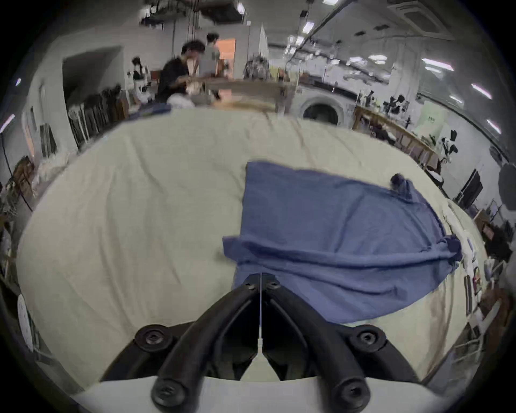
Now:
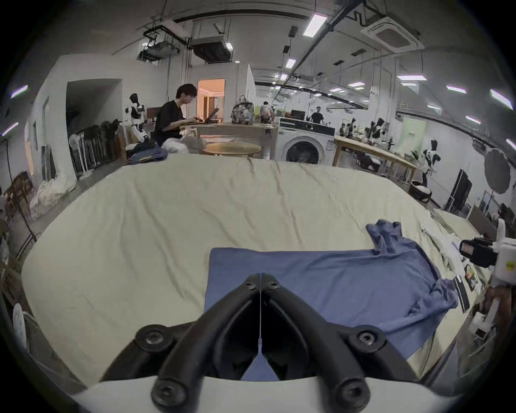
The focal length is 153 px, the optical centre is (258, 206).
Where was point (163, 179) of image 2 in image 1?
[165, 131]
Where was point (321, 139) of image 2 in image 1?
[342, 102]
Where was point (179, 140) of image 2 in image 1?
[185, 97]
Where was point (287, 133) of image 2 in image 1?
[306, 92]
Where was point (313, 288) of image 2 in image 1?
[353, 269]
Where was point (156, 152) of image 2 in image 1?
[159, 107]
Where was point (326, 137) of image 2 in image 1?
[347, 101]
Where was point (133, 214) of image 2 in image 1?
[126, 172]
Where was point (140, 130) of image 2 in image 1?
[144, 92]
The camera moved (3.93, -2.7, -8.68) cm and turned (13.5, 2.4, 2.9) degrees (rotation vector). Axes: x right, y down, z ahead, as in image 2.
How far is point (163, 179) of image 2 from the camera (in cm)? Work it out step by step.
Match in image 1: (165, 131)
Lens distortion: too large to triangulate
Depth ≈ 57.3 cm
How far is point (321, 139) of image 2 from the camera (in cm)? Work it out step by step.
Match in image 1: (342, 102)
Lens distortion: too large to triangulate
Depth ≈ 135.8 cm
